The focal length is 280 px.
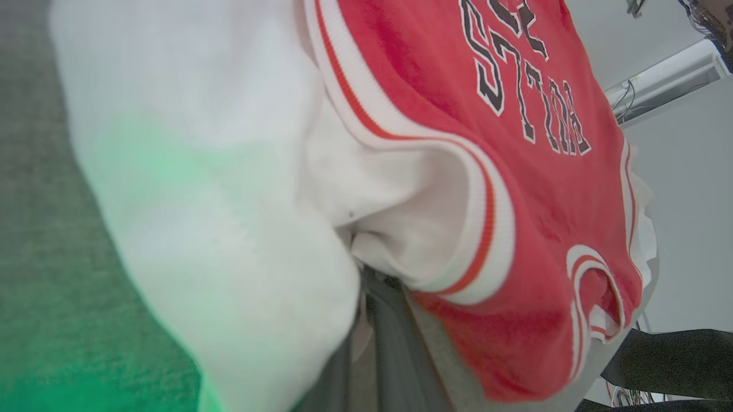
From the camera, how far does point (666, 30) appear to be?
73.8 centimetres

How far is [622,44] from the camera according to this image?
78.2 centimetres

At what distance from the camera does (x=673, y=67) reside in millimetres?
908

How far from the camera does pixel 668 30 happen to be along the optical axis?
2.411ft
